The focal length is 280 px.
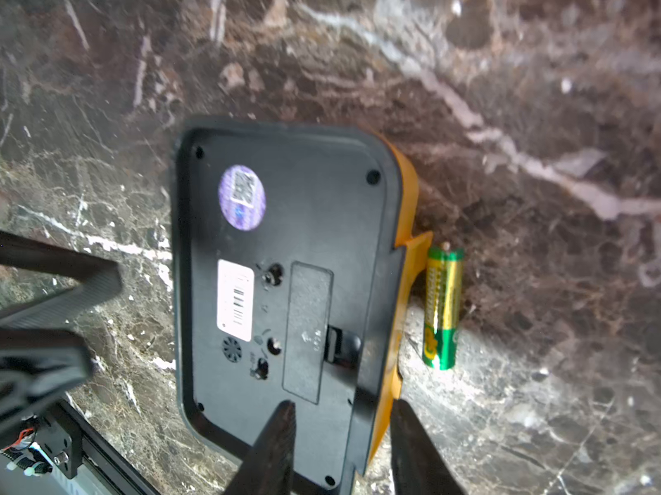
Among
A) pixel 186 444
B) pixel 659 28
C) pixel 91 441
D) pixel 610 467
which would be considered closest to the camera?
pixel 659 28

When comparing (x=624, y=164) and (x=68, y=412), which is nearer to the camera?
(x=624, y=164)

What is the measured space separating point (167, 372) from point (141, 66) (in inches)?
7.79

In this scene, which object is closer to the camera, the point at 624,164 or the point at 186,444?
the point at 624,164

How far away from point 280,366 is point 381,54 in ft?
0.42

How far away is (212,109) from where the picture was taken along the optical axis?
157mm

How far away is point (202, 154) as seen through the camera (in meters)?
0.12

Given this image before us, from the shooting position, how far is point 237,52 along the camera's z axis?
0.471 feet

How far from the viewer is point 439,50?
0.11 m

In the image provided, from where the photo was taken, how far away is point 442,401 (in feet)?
0.42

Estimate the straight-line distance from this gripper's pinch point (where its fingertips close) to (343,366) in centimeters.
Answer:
1.6

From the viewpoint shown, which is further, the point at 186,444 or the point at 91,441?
the point at 91,441

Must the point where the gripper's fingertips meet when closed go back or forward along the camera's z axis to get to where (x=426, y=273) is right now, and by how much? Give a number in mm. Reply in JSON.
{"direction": "forward", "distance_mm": 19}

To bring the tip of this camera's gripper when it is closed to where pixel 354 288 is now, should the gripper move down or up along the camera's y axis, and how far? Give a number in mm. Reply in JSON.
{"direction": "up", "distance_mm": 39}

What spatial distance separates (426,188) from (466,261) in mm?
33

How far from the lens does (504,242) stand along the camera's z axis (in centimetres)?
10.7

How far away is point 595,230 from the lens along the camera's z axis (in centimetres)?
9.5

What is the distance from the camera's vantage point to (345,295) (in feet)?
0.33

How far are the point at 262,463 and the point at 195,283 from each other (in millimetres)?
87

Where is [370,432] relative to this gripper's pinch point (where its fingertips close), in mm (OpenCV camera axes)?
(11, 11, 6)

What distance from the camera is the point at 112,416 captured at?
0.879 feet

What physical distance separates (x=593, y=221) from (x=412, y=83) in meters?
0.08

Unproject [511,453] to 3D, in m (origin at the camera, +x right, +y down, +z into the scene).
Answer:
(0.081, 0.086, 0.119)

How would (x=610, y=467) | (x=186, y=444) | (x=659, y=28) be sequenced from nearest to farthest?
(x=659, y=28) < (x=610, y=467) < (x=186, y=444)

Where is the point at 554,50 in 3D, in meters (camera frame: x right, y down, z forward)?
(0.076, -0.062, 0.092)

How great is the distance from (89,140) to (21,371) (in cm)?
18.7

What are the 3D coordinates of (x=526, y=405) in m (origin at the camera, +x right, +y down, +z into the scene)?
(0.083, 0.062, 0.113)
